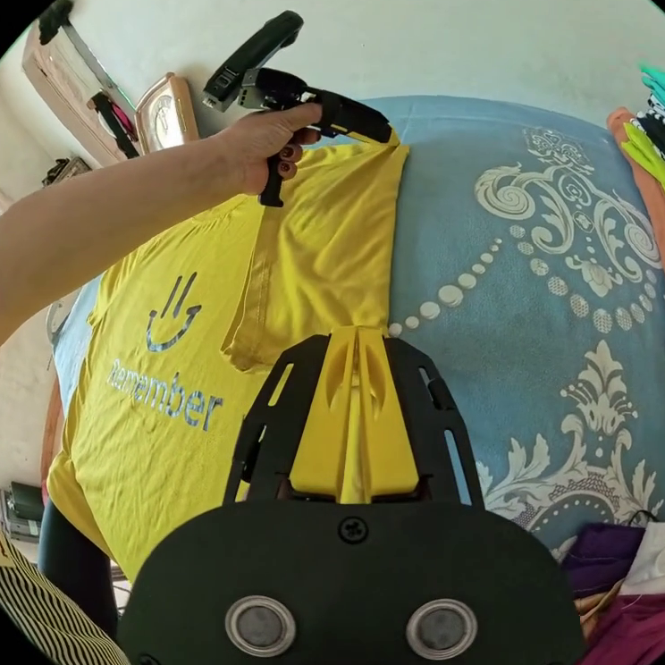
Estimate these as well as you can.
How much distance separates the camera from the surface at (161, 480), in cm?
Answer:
22.7 centimetres.
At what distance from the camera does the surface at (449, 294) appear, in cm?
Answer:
19.6 centimetres.
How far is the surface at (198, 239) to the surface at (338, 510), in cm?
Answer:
47.5 centimetres.
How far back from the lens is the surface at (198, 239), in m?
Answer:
0.401 metres.
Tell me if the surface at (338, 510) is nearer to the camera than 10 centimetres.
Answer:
Yes.
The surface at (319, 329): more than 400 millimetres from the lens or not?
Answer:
No.
